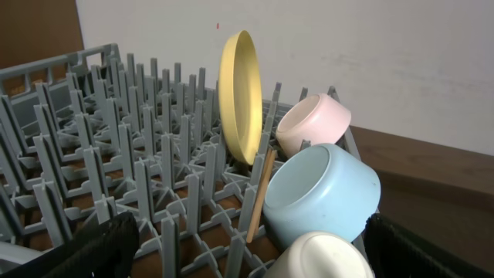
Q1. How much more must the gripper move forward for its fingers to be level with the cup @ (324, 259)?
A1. About 4.0 cm along the axis.

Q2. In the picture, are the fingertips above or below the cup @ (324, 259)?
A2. The fingertips appear above the cup @ (324, 259) in the picture.

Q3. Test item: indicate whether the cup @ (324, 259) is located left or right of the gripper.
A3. I'd say right.

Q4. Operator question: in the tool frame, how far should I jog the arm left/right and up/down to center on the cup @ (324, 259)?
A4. Go 5.0 cm to the right and 6.8 cm down.

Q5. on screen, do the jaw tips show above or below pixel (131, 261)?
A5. In the picture, the jaw tips are above pixel (131, 261).

